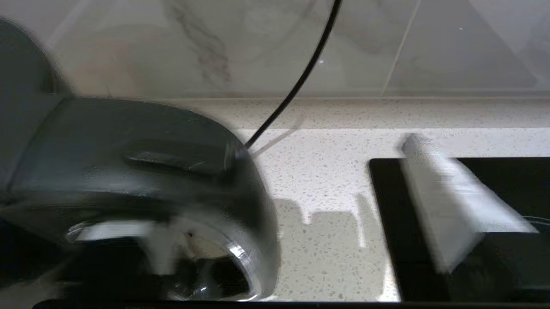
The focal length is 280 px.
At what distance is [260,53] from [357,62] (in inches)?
4.47

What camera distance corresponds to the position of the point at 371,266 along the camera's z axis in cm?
28.2

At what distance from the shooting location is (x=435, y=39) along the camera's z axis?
301 mm

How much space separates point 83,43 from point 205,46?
0.130m

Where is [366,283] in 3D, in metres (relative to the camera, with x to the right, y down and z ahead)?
(0.090, 0.123, 0.273)

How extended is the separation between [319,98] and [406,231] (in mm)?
192

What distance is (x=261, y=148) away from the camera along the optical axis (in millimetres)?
368

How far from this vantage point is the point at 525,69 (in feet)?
1.104

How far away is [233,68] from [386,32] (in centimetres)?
17.2

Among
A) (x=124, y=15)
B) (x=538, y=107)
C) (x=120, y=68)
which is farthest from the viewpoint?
(x=538, y=107)

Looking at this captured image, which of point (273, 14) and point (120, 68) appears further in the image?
point (120, 68)

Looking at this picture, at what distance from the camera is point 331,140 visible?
37.5 cm

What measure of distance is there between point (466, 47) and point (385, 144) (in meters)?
0.141

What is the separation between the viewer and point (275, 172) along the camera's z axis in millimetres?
348

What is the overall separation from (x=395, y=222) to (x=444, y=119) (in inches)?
7.09

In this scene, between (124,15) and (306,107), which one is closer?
(124,15)

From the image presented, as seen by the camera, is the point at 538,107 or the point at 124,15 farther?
the point at 538,107

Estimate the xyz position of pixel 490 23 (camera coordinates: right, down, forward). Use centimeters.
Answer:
(22.5, -14.1, 28.8)

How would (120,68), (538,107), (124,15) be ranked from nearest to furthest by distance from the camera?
1. (124,15)
2. (120,68)
3. (538,107)

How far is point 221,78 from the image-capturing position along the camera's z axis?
0.340 m

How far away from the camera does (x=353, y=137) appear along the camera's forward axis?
1.245ft

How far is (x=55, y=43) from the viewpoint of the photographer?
29.4cm

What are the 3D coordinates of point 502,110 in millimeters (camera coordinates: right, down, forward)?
(315, -67, 382)
